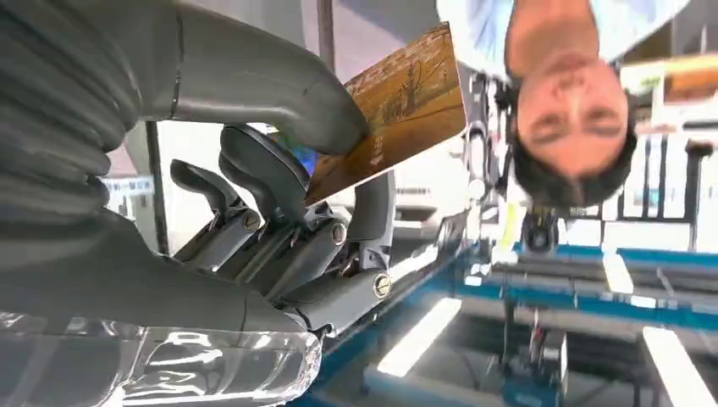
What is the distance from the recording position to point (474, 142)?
1.639 meters

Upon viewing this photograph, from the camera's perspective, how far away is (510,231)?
1.537 metres

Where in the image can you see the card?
(398, 111)

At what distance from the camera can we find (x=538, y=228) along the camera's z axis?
5.089 ft

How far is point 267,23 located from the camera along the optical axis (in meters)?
1.183

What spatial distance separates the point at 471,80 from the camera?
5.575ft

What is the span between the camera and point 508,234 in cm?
153.9
